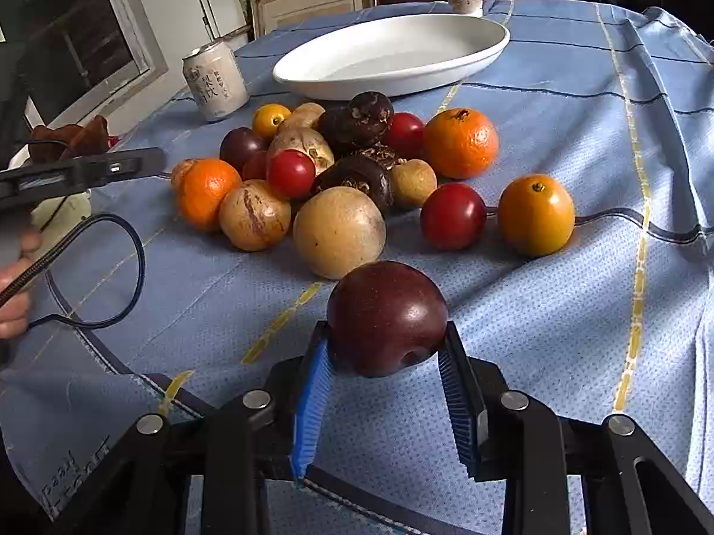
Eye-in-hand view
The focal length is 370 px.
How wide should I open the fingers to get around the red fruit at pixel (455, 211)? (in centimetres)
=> approximately 3.1 centimetres
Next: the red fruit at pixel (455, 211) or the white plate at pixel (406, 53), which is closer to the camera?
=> the red fruit
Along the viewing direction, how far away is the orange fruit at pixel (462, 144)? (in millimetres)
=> approximately 197 millimetres
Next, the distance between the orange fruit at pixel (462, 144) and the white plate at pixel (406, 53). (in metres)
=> approximately 0.270 metres
